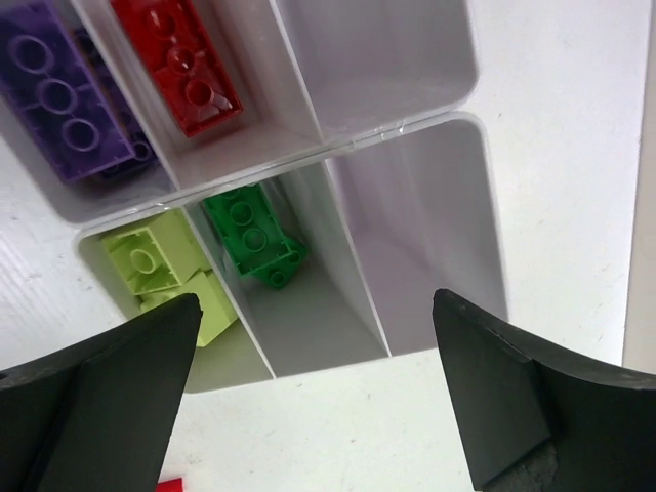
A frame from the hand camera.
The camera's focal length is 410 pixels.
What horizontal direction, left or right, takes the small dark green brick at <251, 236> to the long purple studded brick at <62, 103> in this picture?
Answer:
Left
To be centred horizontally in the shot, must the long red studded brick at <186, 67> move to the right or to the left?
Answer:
Right
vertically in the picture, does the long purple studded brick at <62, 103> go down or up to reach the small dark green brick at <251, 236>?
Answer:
Down
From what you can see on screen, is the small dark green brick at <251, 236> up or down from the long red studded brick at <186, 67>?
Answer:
Down
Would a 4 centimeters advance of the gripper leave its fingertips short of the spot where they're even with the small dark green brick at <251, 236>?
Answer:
Yes
